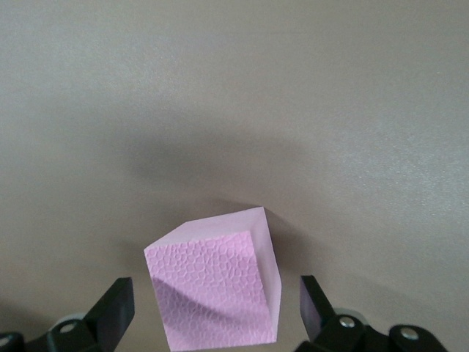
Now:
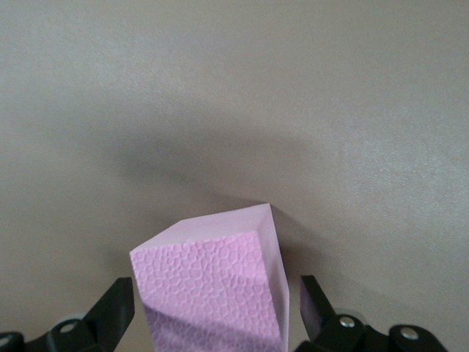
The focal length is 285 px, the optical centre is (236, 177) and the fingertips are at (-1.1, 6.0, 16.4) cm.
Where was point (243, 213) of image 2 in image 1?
[240, 216]
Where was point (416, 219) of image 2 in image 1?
[391, 220]
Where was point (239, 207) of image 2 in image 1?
[237, 210]
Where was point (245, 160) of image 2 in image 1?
[242, 167]
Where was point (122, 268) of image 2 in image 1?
[134, 261]
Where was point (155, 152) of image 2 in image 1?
[161, 158]
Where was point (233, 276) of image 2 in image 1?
[231, 269]
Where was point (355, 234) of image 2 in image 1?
[339, 233]
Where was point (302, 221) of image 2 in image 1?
[292, 221]
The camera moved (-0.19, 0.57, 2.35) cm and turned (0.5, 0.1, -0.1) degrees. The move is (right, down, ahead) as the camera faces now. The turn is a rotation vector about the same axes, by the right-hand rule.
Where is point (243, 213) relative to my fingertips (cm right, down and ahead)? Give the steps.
Match in image 1: (240, 216)
Lens distortion: small
Without the rotation = (240, 216) rotated by (-0.5, -0.1, 0.1) degrees = (239, 219)
Shift in y = 219 − 213 = 6 px, too small to triangulate
Estimated depth ≈ 16.1 cm
Right of the camera = (x − centre x) × depth ÷ focal length = (243 − 236) × 16.1 ÷ 285 = 0.4 cm
Down from the camera = (y − centre y) × depth ÷ focal length = (213 − 177) × 16.1 ÷ 285 = 2.0 cm
Offset = (right, down, depth) − fingertips = (0.4, 2.0, 16.1) − (-1.1, 6.0, 16.4) = (1.5, -4.0, -0.3) cm
Is that point where the fingertips would close? no
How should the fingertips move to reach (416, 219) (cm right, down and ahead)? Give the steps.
Match in image 1: (391, 220)
Lens distortion: small
Without the rotation = (391, 220) rotated by (-0.5, -0.1, 0.1) degrees = (390, 223)
Shift in x = 390 − 416 = -26 px
Pixels from centre = 390 − 236 = 154 px
Depth = (focal length × move right − pixels from centre × move ahead) ÷ shift = (285 × (-0.19) − 154 × 2.35) ÷ (-26) = (-54.15 − 361.9) ÷ (-26) = -416.05 ÷ (-26) = 16.0 cm
Right of the camera ≈ 10.3 cm
Down from the camera ≈ 2.4 cm
Offset = (right, down, depth) − fingertips = (10.3, 2.4, 16.0) − (-1.1, 6.0, 16.4) = (11.4, -3.6, -0.4) cm
Is that point where the fingertips would close? no
